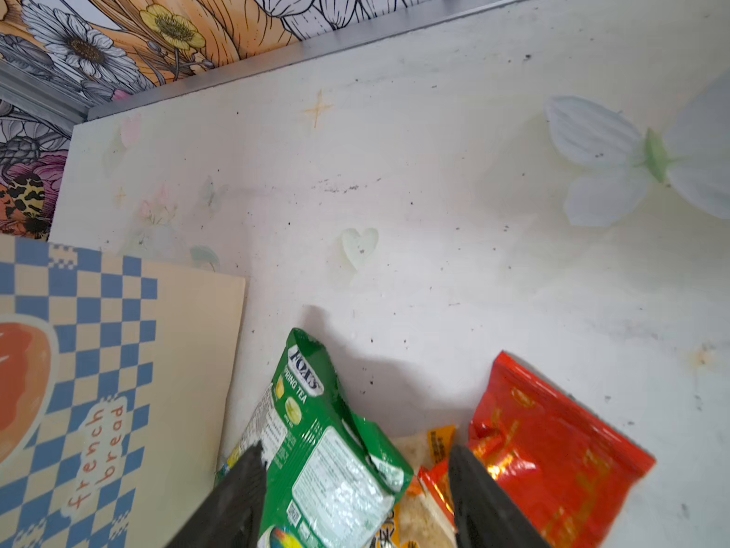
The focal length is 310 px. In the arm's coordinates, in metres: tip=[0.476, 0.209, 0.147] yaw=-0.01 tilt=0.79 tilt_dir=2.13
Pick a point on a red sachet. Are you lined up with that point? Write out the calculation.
Red sachet: at (564, 465)
Where the gripper would land, going straight down: (445, 398)
Error right in the picture ≈ 0.063 m
Error up in the picture ≈ -0.023 m
Picture right, in the arm's axes = (cos(yaw), sin(yaw)) = (cos(-0.01), sin(-0.01)) = (1.000, -0.010)
Picture up, in the arm's axes = (-sin(yaw), cos(yaw)) = (0.010, 1.000)
Move = error right · picture right + error up · picture up = 0.063 · (1.000, -0.010) + (-0.023) · (0.010, 1.000) = (0.063, -0.024) m
New position = tip + move = (0.476, 0.209) + (0.063, -0.024) = (0.539, 0.185) m
Distance to move = √(0.063² + (-0.024)²) = 0.067 m
Lined up (within 0.02 m)? 0.067 ≥ 0.02, so no
